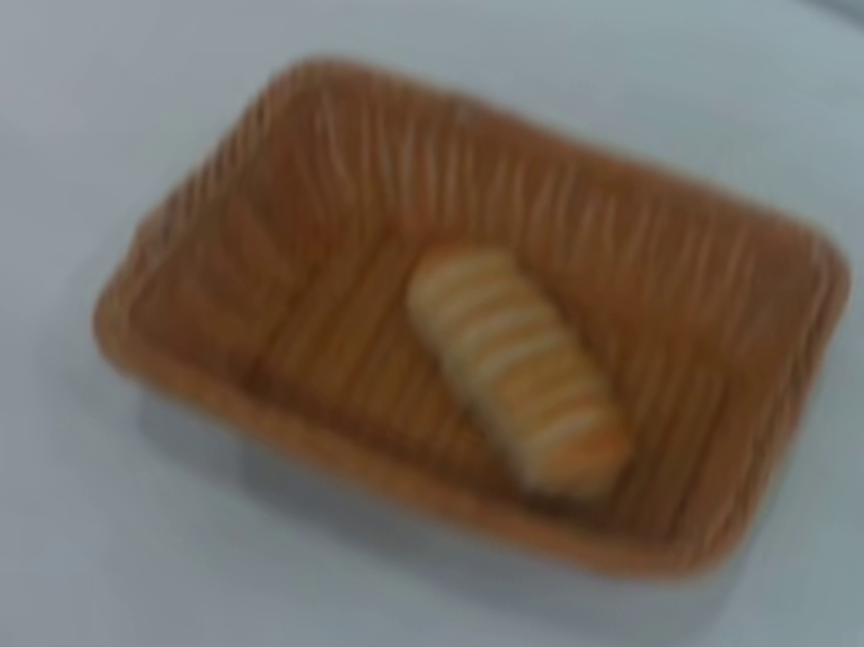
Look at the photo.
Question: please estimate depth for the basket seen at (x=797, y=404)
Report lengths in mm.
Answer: 580 mm

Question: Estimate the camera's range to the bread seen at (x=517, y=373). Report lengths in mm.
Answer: 615 mm

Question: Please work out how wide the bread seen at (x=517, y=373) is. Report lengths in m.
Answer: 0.061 m

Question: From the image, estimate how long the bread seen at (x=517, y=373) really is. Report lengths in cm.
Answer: 14.6 cm

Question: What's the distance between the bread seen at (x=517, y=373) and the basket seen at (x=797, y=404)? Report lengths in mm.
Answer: 127 mm

